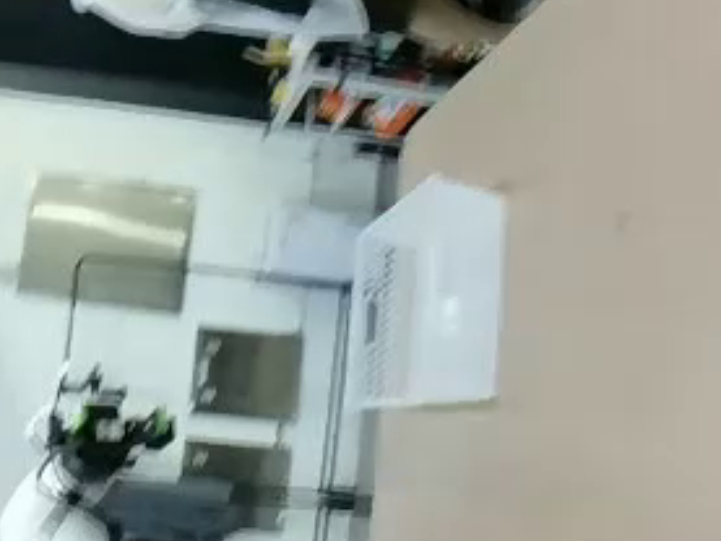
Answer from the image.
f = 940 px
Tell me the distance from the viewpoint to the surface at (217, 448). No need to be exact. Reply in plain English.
Roughly 417 centimetres.
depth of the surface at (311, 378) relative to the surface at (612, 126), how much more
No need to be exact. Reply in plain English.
Close to 361 centimetres.
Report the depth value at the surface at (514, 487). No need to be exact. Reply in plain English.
Its depth is about 79 centimetres.
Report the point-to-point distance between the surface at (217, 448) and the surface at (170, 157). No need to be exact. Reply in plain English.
Somewhere around 136 centimetres.
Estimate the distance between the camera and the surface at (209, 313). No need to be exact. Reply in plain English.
Depth: 423 centimetres.
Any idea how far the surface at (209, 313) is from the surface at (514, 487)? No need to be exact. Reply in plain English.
I get 354 centimetres.
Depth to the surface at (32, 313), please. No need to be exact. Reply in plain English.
It's roughly 403 centimetres from the lens.
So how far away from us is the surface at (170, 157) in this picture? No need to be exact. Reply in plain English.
Roughly 430 centimetres from the viewpoint.
